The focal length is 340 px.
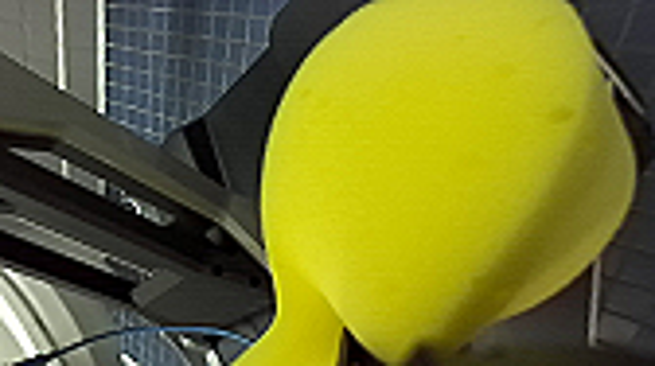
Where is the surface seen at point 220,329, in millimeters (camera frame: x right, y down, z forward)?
(-87, 127, 301)

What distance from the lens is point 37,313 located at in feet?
1.706

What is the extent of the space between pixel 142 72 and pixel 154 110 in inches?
4.36

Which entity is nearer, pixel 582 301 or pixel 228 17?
pixel 582 301

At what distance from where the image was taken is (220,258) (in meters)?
0.250

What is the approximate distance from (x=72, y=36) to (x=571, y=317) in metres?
1.215

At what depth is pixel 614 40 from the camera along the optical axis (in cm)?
44.0

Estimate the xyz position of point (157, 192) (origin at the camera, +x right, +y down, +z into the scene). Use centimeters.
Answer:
(-11.4, 0.5, 24.2)

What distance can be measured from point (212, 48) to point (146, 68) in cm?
25.3

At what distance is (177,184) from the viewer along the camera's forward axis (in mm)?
246

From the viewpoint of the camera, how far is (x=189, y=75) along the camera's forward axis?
83.8cm

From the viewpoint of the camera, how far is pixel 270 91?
457 mm

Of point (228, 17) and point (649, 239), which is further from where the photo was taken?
point (228, 17)

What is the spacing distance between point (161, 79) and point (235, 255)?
2.599ft

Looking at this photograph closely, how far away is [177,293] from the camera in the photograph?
258 millimetres

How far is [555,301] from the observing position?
0.861 ft

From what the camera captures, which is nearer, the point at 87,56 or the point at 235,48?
the point at 235,48
